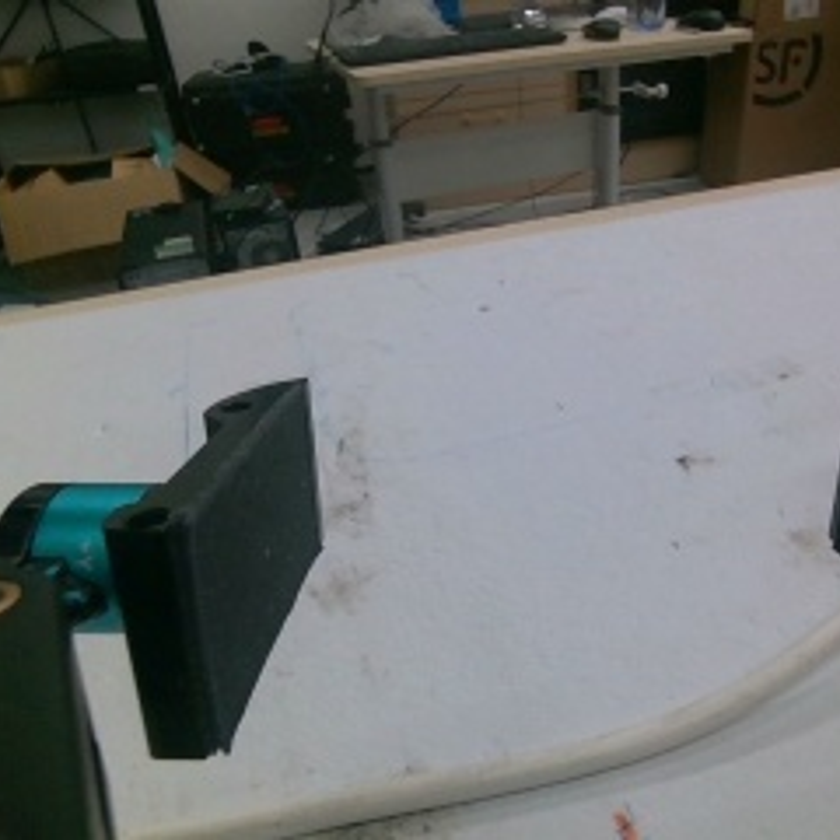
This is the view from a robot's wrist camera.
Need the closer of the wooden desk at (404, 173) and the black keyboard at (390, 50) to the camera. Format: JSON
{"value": "black keyboard"}

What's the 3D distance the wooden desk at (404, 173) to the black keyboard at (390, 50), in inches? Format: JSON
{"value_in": 17.9}

